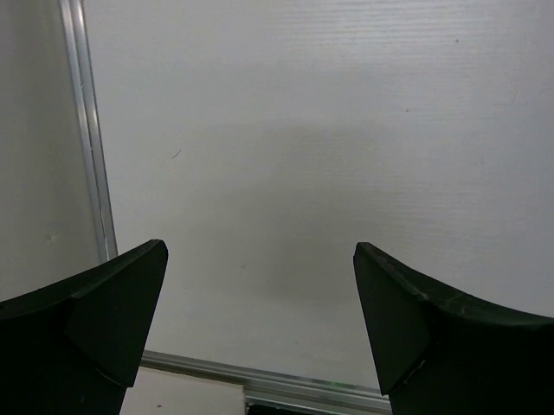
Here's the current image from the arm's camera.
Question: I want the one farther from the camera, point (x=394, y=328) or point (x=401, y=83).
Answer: Point (x=401, y=83) sits farther back.

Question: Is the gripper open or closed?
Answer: Open

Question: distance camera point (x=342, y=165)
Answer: It's 30.9 centimeters away.

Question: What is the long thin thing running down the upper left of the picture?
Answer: A grey metal rail

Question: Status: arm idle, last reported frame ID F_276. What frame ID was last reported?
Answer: F_276

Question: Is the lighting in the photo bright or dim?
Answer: Fairly dim

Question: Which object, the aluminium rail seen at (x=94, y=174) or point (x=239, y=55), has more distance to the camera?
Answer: The farther one is the aluminium rail seen at (x=94, y=174).

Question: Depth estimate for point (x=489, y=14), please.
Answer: The depth is 25.1 centimeters.

